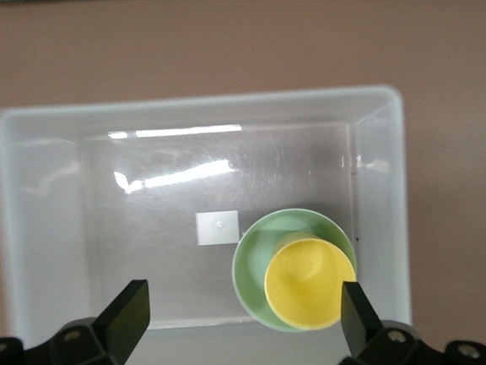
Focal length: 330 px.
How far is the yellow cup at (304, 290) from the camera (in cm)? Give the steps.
Real size ~ 8.0 cm
Edge pixels: (290, 324), (325, 241)
Apparent size = sqrt((325 - 290)**2 + (324 - 241)**2) = 90 px
Depth = focal length * real size / apparent size = 330 * 8.0 / 90 = 29.3 cm
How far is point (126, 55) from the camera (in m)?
0.352
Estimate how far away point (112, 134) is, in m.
0.354
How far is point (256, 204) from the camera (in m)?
0.360
